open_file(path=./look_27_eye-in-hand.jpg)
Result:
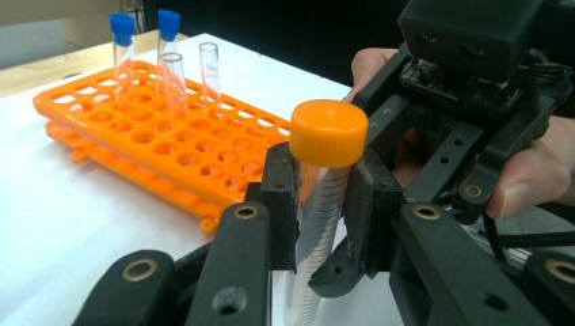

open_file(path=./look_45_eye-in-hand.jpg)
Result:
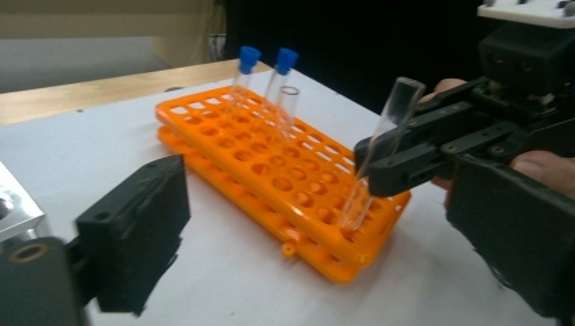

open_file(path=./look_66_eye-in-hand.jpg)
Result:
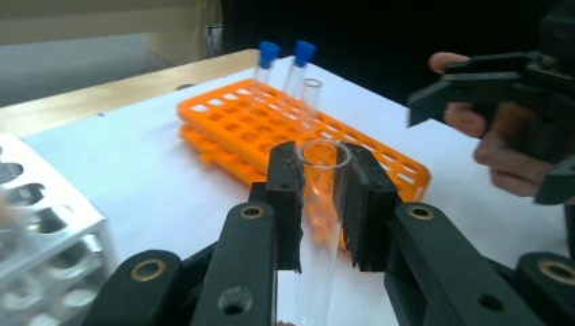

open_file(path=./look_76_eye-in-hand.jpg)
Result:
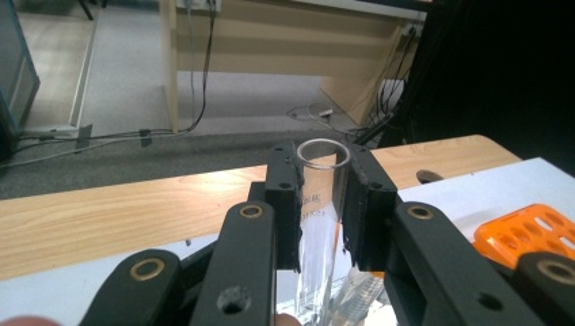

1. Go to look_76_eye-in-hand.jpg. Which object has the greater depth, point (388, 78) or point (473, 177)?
point (388, 78)
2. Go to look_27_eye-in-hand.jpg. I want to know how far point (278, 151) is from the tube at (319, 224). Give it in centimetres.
2.7
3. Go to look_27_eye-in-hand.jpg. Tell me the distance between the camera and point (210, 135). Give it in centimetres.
25.8
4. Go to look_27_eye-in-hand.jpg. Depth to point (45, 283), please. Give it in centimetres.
18.8
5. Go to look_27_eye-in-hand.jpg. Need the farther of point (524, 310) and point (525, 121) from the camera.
point (525, 121)
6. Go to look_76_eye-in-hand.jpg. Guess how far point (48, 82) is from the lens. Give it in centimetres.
167.7
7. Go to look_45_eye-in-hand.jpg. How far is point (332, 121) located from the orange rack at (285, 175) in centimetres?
24.0
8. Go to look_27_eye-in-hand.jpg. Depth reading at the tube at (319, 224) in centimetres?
9.4
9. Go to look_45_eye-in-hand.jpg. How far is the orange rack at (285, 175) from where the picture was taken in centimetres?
25.3
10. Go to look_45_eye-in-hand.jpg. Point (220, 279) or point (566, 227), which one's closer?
point (566, 227)
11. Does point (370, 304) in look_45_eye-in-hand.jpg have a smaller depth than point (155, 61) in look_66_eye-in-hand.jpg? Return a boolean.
True
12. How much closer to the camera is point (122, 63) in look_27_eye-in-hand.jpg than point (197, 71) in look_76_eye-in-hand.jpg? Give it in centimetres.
112.7
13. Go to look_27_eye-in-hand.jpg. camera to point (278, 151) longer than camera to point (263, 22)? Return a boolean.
False
